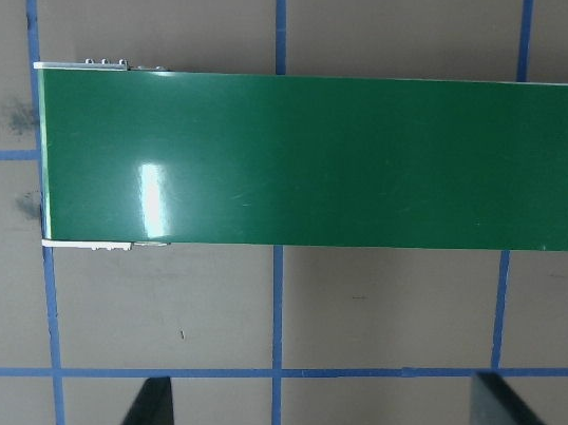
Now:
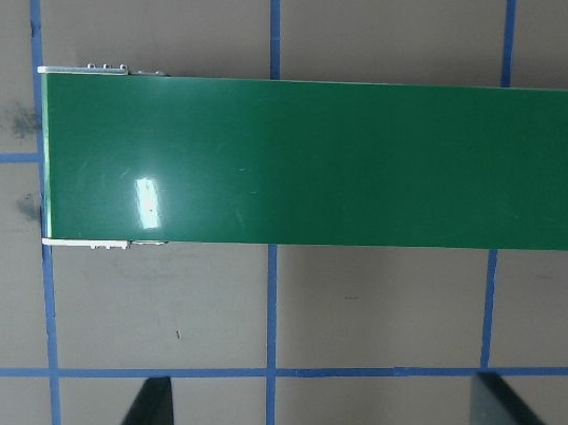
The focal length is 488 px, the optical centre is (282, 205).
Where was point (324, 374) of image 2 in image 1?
[331, 375]
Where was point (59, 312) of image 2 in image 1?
[61, 312]
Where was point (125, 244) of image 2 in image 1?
[126, 245]
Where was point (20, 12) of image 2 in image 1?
[16, 3]
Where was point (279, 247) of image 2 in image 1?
[284, 247]
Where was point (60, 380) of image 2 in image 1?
[63, 379]
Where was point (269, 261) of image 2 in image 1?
[275, 261]
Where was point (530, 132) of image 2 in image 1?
[548, 129]
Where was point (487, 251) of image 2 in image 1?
[497, 251]
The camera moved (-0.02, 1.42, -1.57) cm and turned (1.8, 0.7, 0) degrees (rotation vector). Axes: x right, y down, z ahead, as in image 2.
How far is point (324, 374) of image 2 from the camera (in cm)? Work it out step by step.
Same point in image 1: (331, 375)
Lens distortion: small
Without the rotation = (331, 375) rotated by (-1.8, -0.7, 0) degrees = (326, 392)
Disparity in y = 392 - 374 = 18 px
Pixels from centre = 392 - 205 = 187 px
Depth = (focal length × move down - pixels from centre × move ahead) / disparity = (488 × 1.42 - 187 × (-1.57)) / 18 = (692.96 - (-293.59)) / 18 = 986.55 / 18 = 54.8 cm
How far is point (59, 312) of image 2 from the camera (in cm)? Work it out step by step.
Same point in image 1: (61, 312)
Lens distortion: small
Without the rotation = (61, 312) rotated by (-1.8, -0.7, 0) degrees = (52, 329)
Disparity in y = 329 - 312 = 17 px
Pixels from centre = 329 - 205 = 124 px
Depth = (focal length × move down - pixels from centre × move ahead) / disparity = (488 × 1.42 - 124 × (-1.57)) / 17 = (692.96 - (-194.68)) / 17 = 887.64 / 17 = 52.2 cm
